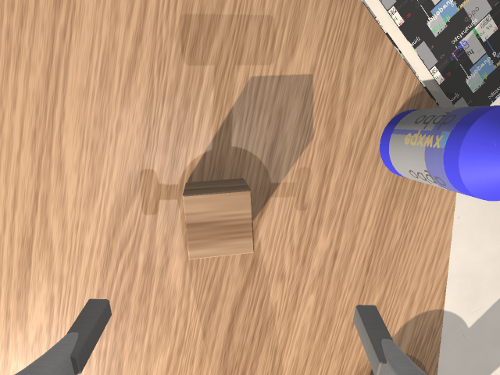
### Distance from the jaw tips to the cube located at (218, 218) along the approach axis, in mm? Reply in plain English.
Projected onto the approach axis, the distance from the fingertips to the cube located at (218, 218) comes to 98mm.

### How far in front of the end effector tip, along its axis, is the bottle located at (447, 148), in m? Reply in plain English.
For the fingertips to be even with the bottle located at (447, 148), the arm must advance 0.095m.

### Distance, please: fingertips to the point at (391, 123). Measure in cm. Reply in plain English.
The Euclidean distance from the gripper fingertips to the point at (391, 123) is 22.2cm.

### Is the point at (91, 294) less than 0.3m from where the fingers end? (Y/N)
Y

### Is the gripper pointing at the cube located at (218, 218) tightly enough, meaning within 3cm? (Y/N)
Y

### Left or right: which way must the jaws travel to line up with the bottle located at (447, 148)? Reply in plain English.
To center on the bottle located at (447, 148), the arm must translate right.

